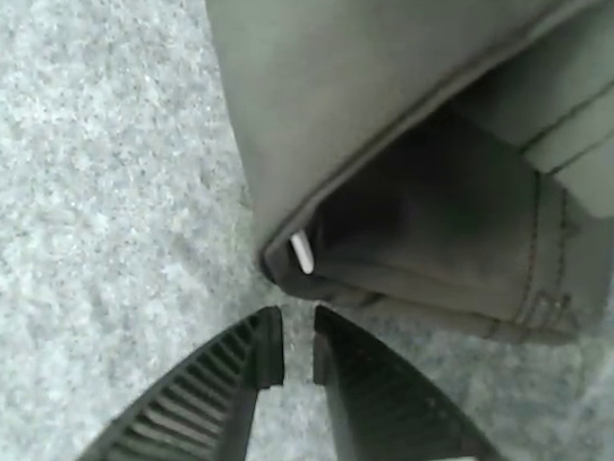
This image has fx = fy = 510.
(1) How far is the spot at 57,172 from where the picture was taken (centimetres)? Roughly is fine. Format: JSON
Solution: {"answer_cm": 13}
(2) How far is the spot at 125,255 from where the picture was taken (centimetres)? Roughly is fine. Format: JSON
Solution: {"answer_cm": 13}
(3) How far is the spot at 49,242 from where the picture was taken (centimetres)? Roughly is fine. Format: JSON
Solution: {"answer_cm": 13}
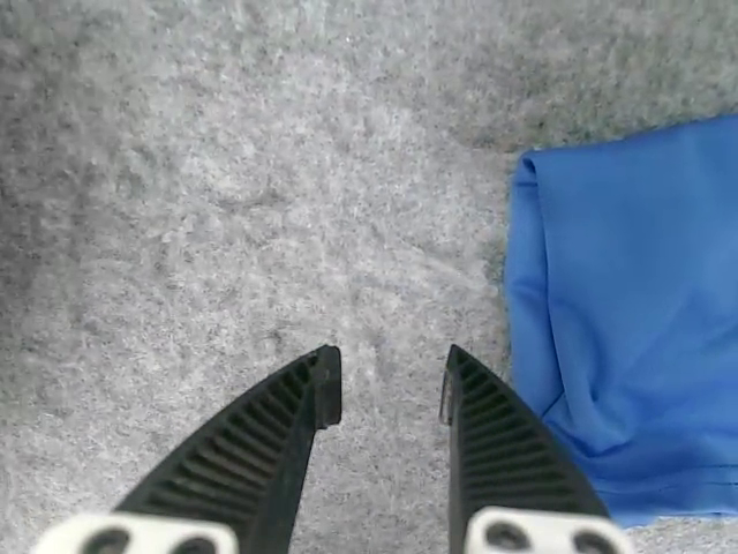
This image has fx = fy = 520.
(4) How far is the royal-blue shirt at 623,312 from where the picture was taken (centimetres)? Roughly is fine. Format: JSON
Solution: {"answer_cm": 18}
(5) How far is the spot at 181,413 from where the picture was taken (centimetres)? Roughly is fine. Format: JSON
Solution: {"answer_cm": 23}
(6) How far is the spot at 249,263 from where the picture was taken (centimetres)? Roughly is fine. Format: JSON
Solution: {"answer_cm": 20}
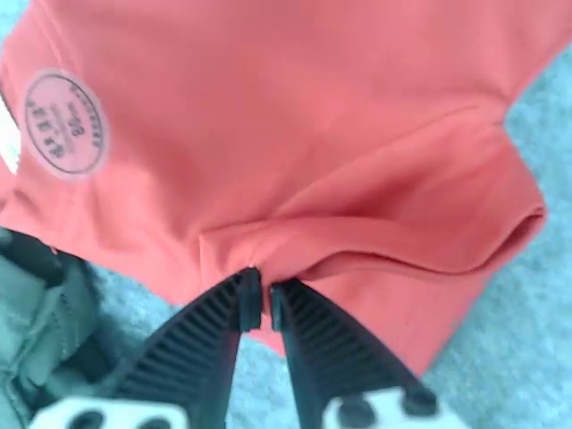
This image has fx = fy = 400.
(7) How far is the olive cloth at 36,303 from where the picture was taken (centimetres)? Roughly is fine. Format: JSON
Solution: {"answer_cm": 15}
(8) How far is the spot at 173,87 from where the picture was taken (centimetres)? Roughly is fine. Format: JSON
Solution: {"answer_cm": 14}
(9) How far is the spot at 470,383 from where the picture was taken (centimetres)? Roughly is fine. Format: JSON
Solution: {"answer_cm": 18}
